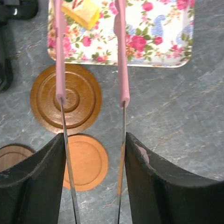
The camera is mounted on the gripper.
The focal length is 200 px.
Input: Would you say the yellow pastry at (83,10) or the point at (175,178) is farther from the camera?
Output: yellow pastry at (83,10)
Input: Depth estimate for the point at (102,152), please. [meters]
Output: 0.311
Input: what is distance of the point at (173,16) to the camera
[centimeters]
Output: 31.4
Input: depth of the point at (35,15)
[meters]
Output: 0.295
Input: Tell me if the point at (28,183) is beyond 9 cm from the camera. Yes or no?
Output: no
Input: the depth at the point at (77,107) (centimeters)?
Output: 30.5
